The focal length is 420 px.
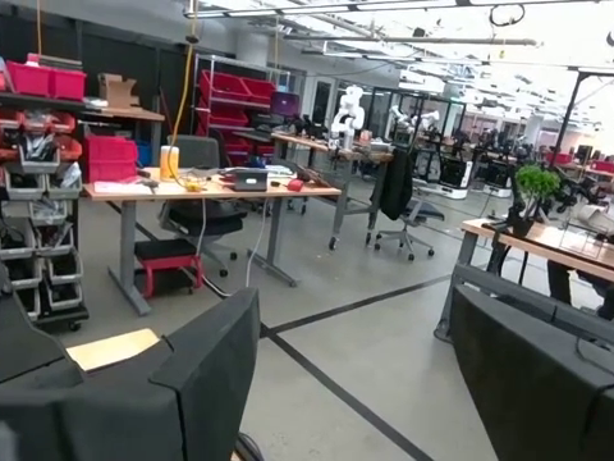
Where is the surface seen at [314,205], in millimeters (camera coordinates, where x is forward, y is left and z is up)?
(5921, -103, 355)

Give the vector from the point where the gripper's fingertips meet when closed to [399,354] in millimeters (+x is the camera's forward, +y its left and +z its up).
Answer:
(2600, -600, -796)

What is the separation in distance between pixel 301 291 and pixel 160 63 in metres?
3.605

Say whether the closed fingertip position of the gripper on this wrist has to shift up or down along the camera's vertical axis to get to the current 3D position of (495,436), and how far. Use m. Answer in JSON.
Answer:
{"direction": "down", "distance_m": 0.023}

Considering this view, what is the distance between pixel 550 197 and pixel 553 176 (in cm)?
16.6

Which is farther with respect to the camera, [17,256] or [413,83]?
[413,83]

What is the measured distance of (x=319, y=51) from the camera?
19.427 ft

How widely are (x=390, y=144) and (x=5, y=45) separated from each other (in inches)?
159.16

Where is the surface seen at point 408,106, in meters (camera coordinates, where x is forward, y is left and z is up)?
(5.919, -1.463, 1.773)

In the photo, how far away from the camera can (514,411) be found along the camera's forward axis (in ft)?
0.249

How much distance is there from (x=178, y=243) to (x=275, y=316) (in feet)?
2.831

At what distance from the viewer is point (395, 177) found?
4.380 metres

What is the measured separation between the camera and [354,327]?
9.700 feet

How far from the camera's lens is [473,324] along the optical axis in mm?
90

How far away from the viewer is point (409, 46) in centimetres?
585.4

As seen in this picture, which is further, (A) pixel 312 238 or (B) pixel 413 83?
(B) pixel 413 83

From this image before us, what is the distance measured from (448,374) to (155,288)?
204.6cm

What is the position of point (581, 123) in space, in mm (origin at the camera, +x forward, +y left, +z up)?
(4693, -3170, 1233)

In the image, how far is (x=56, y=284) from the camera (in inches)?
87.39

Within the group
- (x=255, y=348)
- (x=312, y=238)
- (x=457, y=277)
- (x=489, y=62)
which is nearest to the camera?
(x=255, y=348)

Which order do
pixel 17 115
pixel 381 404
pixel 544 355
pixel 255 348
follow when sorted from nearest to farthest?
pixel 544 355
pixel 255 348
pixel 17 115
pixel 381 404

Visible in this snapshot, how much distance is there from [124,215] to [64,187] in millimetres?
536

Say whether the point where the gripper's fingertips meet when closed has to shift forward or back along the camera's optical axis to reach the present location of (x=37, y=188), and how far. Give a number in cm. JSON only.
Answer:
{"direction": "forward", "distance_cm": 184.6}

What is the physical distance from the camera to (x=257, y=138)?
201.08 inches

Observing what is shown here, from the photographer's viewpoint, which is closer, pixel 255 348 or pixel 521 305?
pixel 255 348

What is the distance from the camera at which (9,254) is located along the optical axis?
1981 mm

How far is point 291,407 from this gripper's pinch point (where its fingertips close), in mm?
2161
